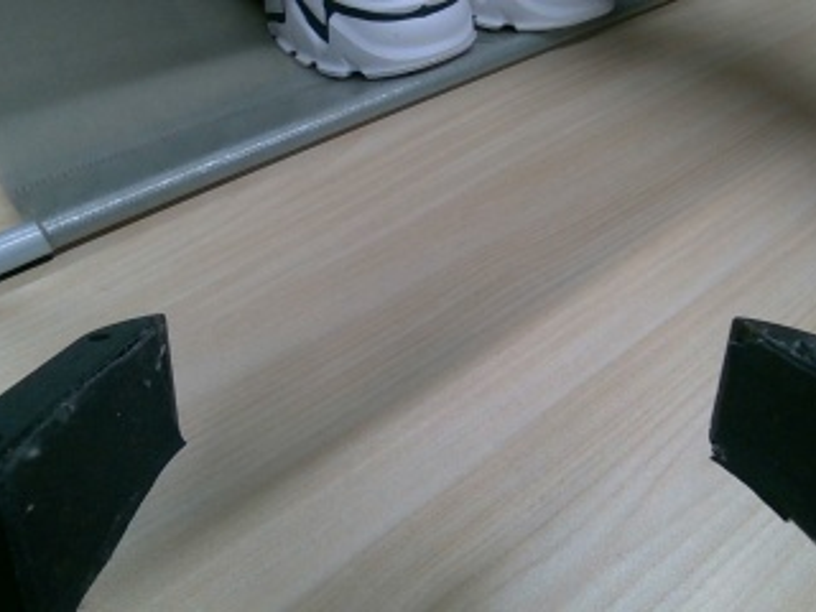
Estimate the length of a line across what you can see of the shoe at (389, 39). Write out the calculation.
Physical size ≈ 8.6 cm
Edge pixels: (276, 39), (473, 39)
Size in the image = 473 − 276 = 197 px
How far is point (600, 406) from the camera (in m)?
0.17
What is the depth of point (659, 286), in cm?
19.7
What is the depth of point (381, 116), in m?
0.23
